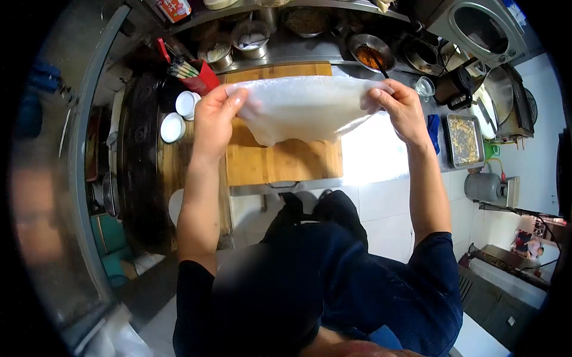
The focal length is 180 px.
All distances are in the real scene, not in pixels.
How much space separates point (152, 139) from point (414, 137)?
2.904 feet

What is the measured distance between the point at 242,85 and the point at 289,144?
427 mm

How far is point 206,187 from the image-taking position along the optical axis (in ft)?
0.94

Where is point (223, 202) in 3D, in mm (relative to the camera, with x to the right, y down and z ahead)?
(-260, 104, 653)

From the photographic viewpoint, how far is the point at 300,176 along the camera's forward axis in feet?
2.19

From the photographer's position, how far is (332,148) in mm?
666

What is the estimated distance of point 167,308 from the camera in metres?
0.29

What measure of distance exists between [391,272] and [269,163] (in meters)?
0.54

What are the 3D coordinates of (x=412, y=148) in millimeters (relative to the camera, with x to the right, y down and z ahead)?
(227, -49, 287)

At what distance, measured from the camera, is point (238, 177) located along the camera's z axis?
67.5 cm

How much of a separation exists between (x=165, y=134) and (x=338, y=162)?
693mm

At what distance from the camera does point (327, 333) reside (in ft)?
0.50

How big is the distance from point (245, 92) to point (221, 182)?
48.0cm

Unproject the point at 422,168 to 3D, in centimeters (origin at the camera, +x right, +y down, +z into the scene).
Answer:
(24.8, -1.2, 28.4)

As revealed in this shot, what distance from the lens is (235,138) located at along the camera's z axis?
64.6cm

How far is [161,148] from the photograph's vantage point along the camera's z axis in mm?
649

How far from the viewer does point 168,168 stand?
65.6cm
